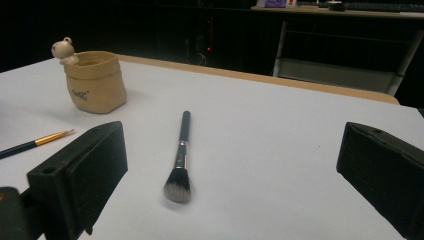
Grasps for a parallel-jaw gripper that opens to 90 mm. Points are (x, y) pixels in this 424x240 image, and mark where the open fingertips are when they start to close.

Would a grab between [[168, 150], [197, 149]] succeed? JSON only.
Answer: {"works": true}

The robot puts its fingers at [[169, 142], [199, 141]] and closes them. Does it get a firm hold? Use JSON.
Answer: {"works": true}

